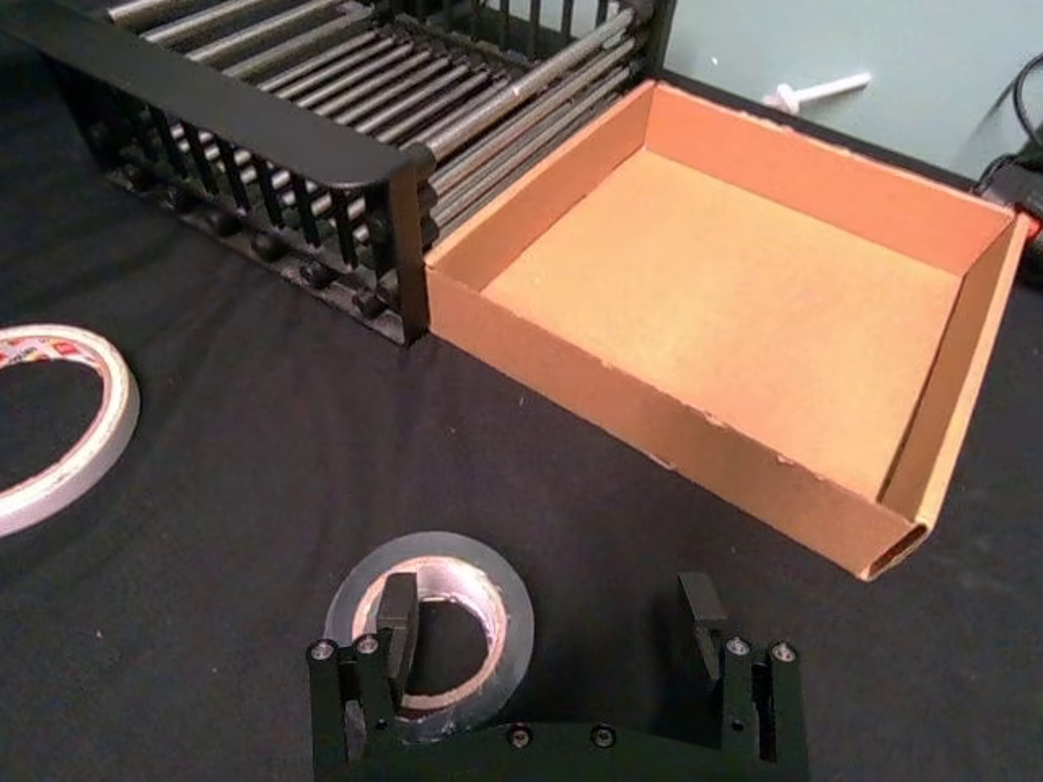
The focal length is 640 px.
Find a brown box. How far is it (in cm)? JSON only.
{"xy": [761, 302], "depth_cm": 30.6}
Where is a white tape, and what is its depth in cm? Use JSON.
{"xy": [41, 496], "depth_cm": 21.8}
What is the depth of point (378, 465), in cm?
24.1
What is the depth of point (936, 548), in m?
0.229
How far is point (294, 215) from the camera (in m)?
0.306
